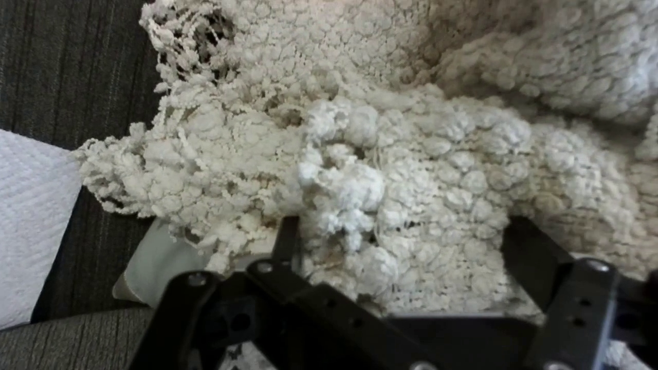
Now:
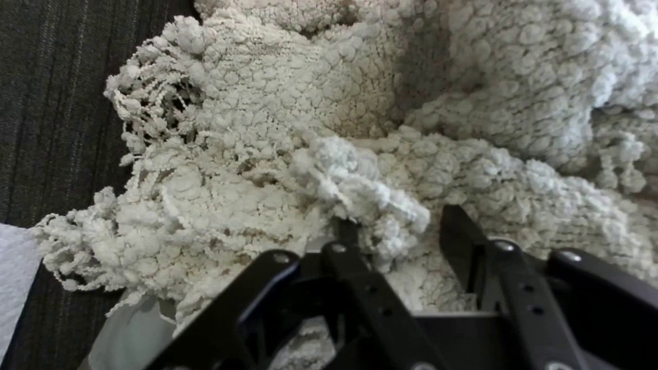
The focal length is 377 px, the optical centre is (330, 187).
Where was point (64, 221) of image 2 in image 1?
[102, 145]
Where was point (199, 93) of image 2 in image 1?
[231, 27]
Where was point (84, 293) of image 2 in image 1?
[121, 216]
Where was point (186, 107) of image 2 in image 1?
[218, 41]
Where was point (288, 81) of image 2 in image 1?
[318, 14]
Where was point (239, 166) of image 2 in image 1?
[266, 103]
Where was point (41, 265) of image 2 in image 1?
[83, 186]
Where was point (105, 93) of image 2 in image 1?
[140, 22]
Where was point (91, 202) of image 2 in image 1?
[127, 132]
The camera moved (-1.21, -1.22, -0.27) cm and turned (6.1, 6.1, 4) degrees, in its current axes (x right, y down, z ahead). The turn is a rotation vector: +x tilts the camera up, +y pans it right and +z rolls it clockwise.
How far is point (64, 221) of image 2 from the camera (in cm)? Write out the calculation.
Same point in image 1: (102, 145)
Lens distortion: small
With the camera's turn undone = (102, 145) rotated by (-6.1, -6.1, -4) degrees = (43, 202)
Shift in x = 43 - 64 = -21 px
Pixels from centre = 43 - 330 = -287 px
Depth = (focal length * move right - pixels from centre * move ahead) / shift = (377 * (-1.21) - (-287) * (-0.27)) / (-21) = (-456.17 - 77.49) / (-21) = -533.66 / (-21) = 25.4 cm
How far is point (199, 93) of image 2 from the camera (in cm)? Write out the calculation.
Same point in image 1: (231, 27)
Lens distortion: small
With the camera's turn undone = (231, 27) rotated by (-6.1, -6.1, -4) degrees = (182, 76)
Shift in x = 182 - 199 = -17 px
Pixels from centre = 182 - 330 = -148 px
Depth = (focal length * move right - pixels from centre * move ahead) / shift = (377 * (-1.21) - (-148) * (-0.27)) / (-17) = (-456.17 - 39.96) / (-17) = -496.13 / (-17) = 29.2 cm
